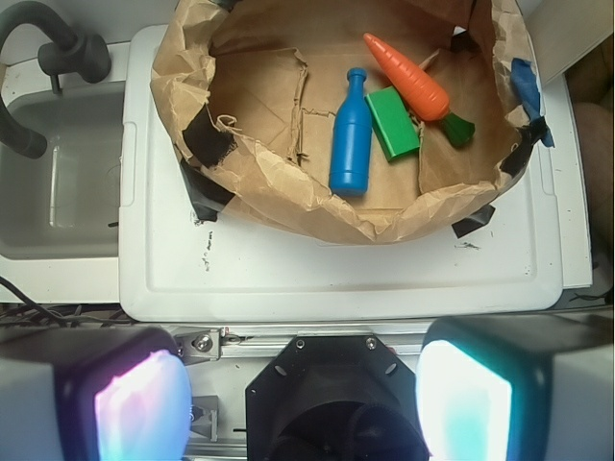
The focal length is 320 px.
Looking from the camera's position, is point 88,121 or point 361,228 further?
point 88,121

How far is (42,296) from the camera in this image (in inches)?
11.57

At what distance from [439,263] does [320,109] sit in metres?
0.176

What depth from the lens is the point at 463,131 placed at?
0.268 meters

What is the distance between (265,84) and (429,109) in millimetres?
147

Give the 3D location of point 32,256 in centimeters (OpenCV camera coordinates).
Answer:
(-26.2, 2.2, 30.2)

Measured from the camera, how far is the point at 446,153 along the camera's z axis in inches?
11.12

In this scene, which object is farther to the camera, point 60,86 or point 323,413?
point 60,86

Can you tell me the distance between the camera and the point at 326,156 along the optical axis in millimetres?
283

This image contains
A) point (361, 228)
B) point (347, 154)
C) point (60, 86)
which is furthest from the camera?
point (60, 86)

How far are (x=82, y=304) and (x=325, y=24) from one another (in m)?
0.350

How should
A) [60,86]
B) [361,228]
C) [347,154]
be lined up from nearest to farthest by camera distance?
[361,228], [347,154], [60,86]

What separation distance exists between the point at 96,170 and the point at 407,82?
0.309 m

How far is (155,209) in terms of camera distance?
11.47 inches

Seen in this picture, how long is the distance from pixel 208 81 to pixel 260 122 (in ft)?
0.315

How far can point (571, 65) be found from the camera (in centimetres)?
25.1

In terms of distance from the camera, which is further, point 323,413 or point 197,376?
point 197,376

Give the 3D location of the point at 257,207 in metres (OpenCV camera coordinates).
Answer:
(-0.021, -0.016, 0.190)

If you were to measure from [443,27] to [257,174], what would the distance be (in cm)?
24.4

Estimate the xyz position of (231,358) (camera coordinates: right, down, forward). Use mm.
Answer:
(-54, 110, 279)

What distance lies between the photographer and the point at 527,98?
0.180 m

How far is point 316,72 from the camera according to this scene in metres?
0.293

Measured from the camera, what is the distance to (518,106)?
0.579 feet
